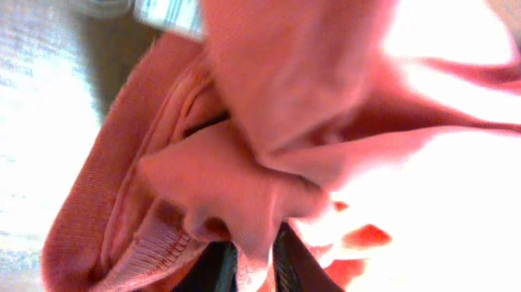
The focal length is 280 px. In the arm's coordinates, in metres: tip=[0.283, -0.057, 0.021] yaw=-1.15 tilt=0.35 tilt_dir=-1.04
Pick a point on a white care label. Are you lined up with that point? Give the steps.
White care label: pixel (166, 3)
Where the gripper would land: (253, 236)
Offset right in the image ~ -0.018 m
Offset up in the image ~ 0.072 m
Image right, in the arm's axes = (cos(yaw), sin(yaw)) = (cos(-1.15), sin(-1.15)) = (0.408, -0.913)
Image up, in the arm's axes = (-sin(yaw), cos(yaw)) = (0.913, 0.408)
Move = offset right * image right + offset up * image up = -0.018 * (0.408, -0.913) + 0.072 * (0.913, 0.408) = (0.058, 0.046) m
New position = tip + move = (0.283, -0.057) + (0.058, 0.046) = (0.341, -0.011) m
Length of the move = sqrt(0.058**2 + 0.046**2) = 0.074 m
Lined up (within 0.02 m)? 0.074 >= 0.02, so no
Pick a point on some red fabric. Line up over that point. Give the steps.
Red fabric: pixel (367, 77)
Where the gripper would land: (253, 236)
Offset right in the image ~ 0.052 m
Offset up in the image ~ 0.047 m
Image right, in the arm's axes = (cos(yaw), sin(yaw)) = (cos(-1.15), sin(-1.15)) = (0.408, -0.913)
Image up, in the arm's axes = (-sin(yaw), cos(yaw)) = (0.913, 0.408)
Move = offset right * image right + offset up * image up = 0.052 * (0.408, -0.913) + 0.047 * (0.913, 0.408) = (0.064, -0.028) m
New position = tip + move = (0.283, -0.057) + (0.064, -0.028) = (0.347, -0.085) m
Length of the move = sqrt(0.064**2 + (-0.028)**2) = 0.070 m
Lined up before moving (within 0.02 m)? 0.070 >= 0.02, so no
